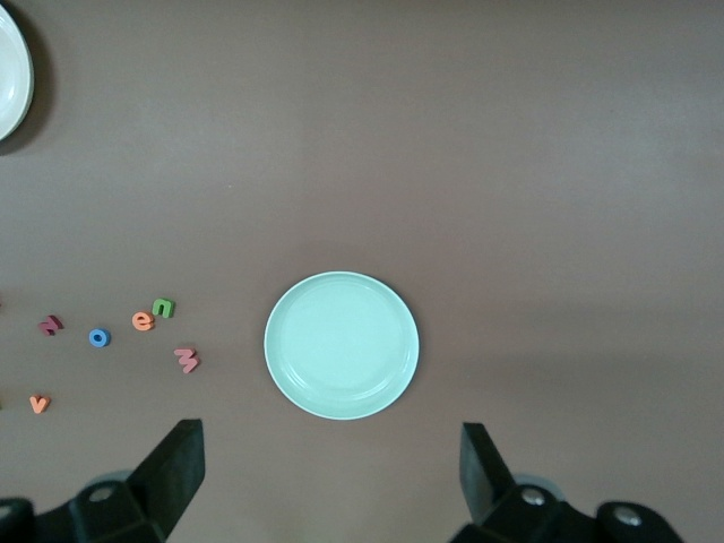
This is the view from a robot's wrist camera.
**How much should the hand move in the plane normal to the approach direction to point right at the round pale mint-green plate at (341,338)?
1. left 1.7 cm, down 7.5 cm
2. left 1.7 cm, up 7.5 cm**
1. left 1.7 cm, down 7.5 cm

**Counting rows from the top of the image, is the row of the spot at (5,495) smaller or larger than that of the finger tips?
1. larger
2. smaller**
1. larger

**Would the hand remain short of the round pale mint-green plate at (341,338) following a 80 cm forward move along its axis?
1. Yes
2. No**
2. No

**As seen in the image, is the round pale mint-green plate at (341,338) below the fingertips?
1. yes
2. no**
2. no

